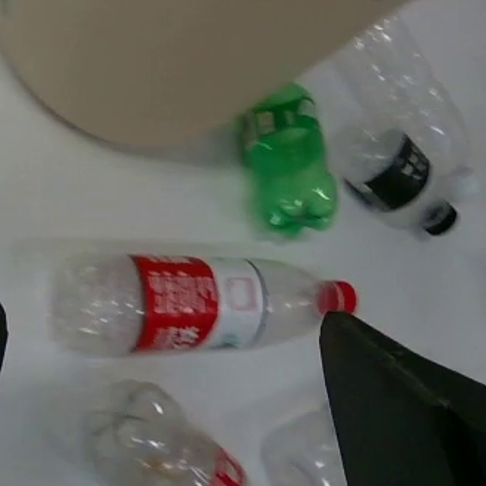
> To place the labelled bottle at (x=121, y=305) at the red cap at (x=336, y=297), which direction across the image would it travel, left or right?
right
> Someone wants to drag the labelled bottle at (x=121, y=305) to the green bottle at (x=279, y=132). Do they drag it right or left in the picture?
right
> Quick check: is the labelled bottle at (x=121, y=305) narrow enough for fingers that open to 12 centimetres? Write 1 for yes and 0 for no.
1
